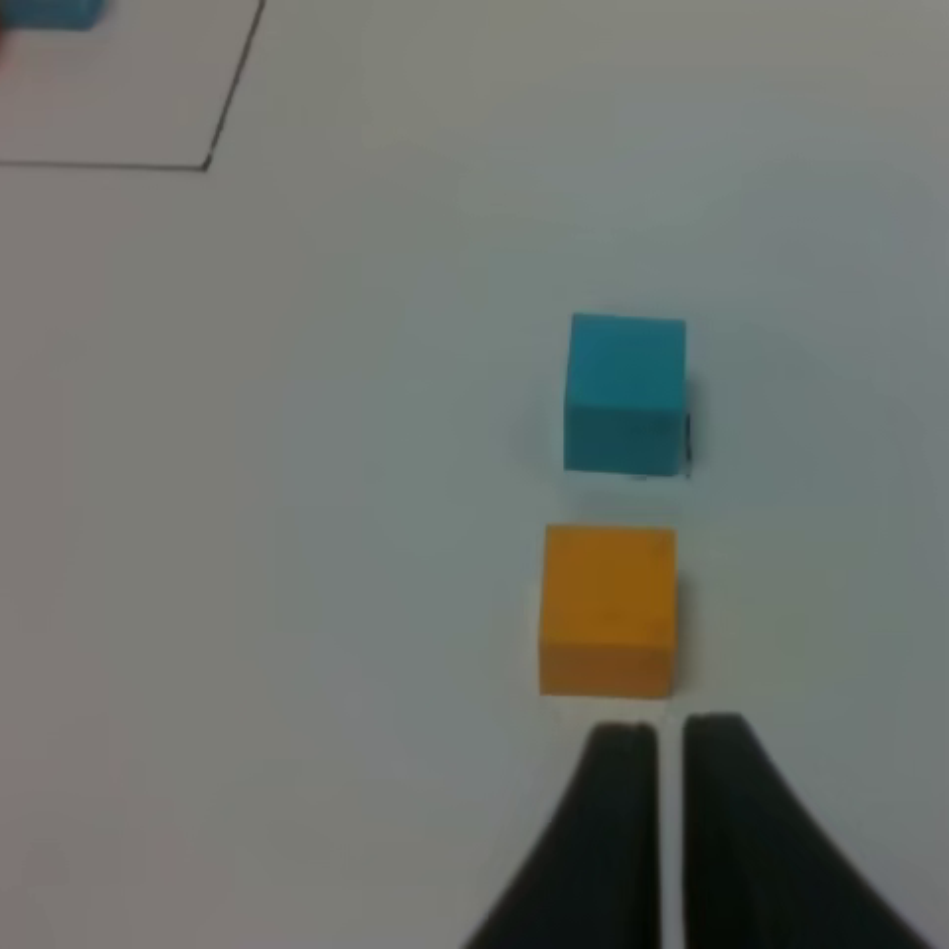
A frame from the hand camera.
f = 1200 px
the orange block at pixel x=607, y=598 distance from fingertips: 23.9 centimetres
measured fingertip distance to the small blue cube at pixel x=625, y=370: 29.8 centimetres
